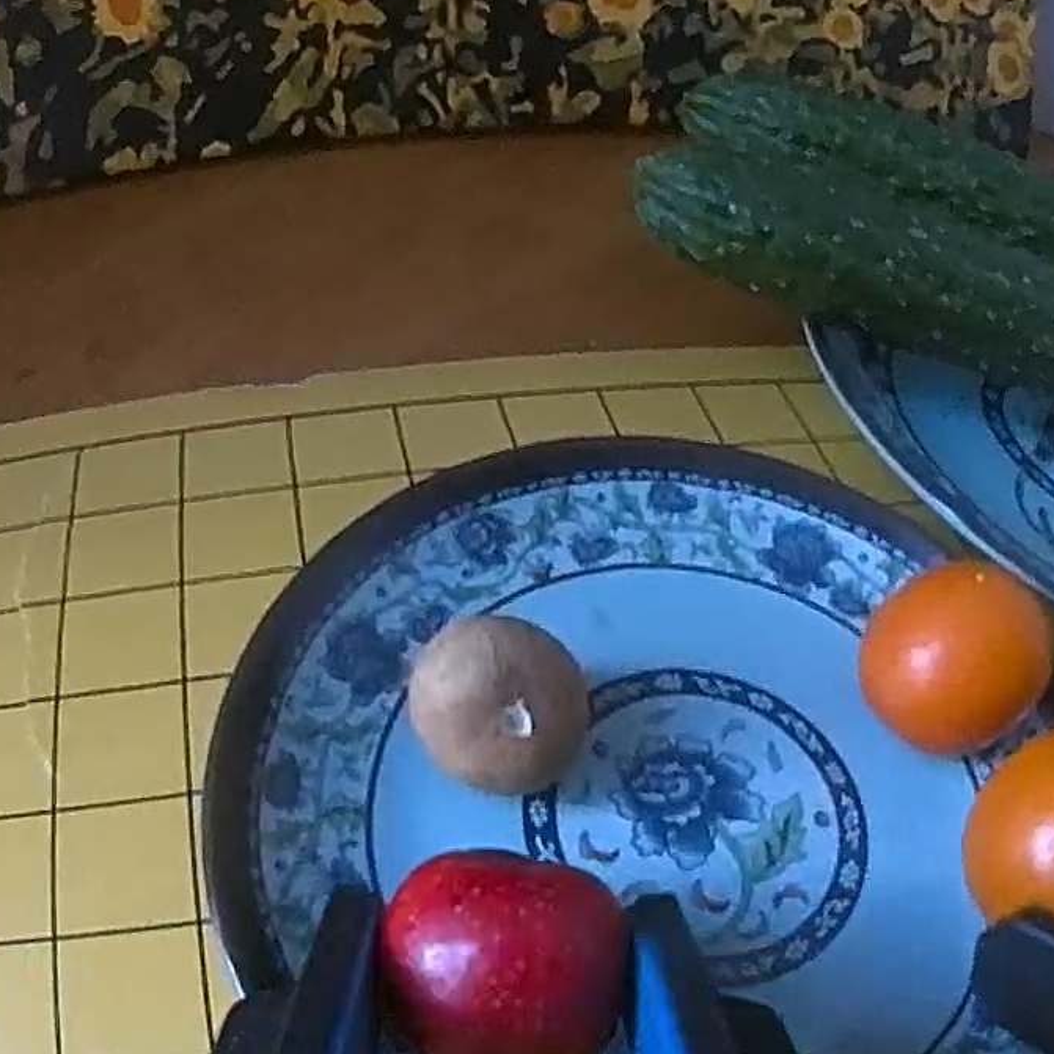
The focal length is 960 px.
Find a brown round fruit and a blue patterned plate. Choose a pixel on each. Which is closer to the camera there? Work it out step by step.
Brown round fruit: pixel (500, 702), depth ~ 13.1 cm
Blue patterned plate: pixel (693, 527), depth ~ 18.0 cm
Comparison: 13.1 < 18.0
Closer to the camera: brown round fruit
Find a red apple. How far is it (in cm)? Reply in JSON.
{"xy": [505, 969], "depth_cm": 10.1}
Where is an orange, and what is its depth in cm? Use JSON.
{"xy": [955, 655], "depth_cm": 13.7}
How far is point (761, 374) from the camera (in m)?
0.224
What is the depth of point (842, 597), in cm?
17.4
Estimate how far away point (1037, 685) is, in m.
0.139
